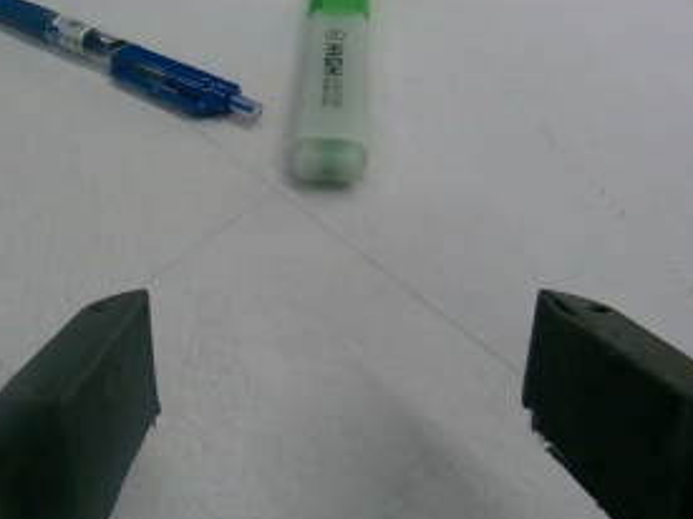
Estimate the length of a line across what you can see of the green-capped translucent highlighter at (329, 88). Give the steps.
Actual size ≈ 2.2 cm
Edge pixels: (301, 88), (366, 88)
Size in pixels = 366 − 301 = 65 px
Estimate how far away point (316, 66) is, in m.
0.187
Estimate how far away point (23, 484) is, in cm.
6.7
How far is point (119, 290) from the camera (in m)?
0.153
